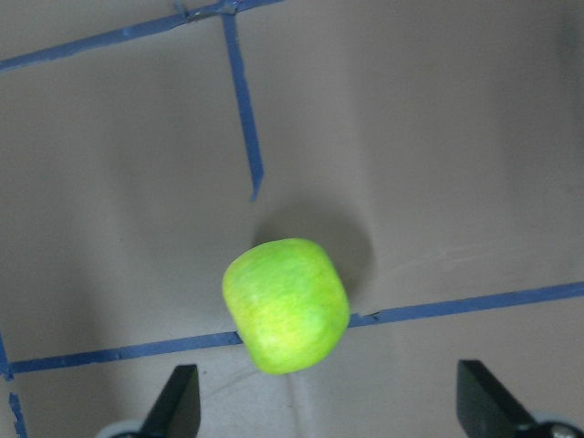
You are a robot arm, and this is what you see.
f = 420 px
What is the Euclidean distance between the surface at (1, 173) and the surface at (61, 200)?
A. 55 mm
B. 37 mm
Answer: A
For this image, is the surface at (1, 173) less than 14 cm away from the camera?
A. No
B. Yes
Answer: A
